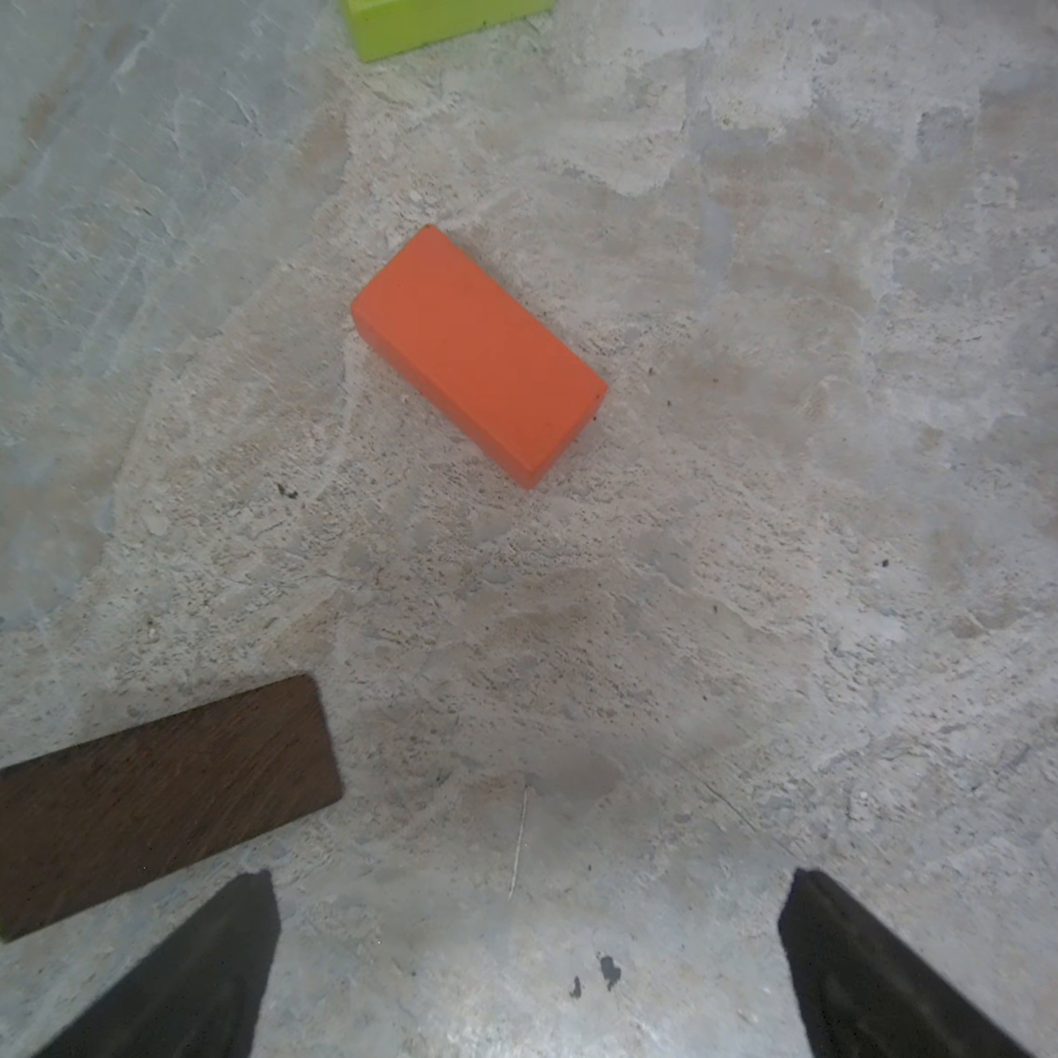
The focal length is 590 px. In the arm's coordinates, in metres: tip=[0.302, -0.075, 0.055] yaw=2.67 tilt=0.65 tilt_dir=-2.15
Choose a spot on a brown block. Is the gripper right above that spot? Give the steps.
Brown block: pixel (153, 803)
Where the gripper would land: (509, 827)
Gap right in the picture ≈ -0.077 m
Gap up in the picture ≈ 0.009 m
Picture right, in the arm's axes = (cos(yaw), sin(yaw)) = (cos(2.67), sin(2.67)) = (-0.891, 0.454)
Picture up, in the arm's axes = (-sin(yaw), cos(yaw)) = (-0.454, -0.891)
Move = gap right × picture right + gap up × picture up = -0.077 × (-0.891, 0.454) + 0.009 × (-0.454, -0.891) = (0.065, -0.043) m
New position = tip + move = (0.302, -0.075) + (0.065, -0.043) = (0.367, -0.118) m
Distance to move = √(0.065² + (-0.043)²) = 0.078 m
Lined up (within 0.02 m)? 0.078 ≥ 0.02, so no
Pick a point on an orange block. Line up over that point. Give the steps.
Orange block: pixel (478, 354)
Where the gripper would land: (509, 827)
Gap right in the picture ≈ -0.009 m
Gap up in the picture ≈ 0.106 m
Picture right, in the arm's axes = (cos(yaw), sin(yaw)) = (cos(2.67), sin(2.67)) = (-0.891, 0.454)
Picture up, in the arm's axes = (-sin(yaw), cos(yaw)) = (-0.454, -0.891)
Move = gap right × picture right + gap up × picture up = -0.009 × (-0.891, 0.454) + 0.106 × (-0.454, -0.891) = (-0.040, -0.099) m
New position = tip + move = (0.302, -0.075) + (-0.040, -0.099) = (0.262, -0.174) m
Distance to move = √((-0.040)² + (-0.099)²) = 0.107 m
Lined up to begin with (within 0.02 m)? 0.107 ≥ 0.02, so no
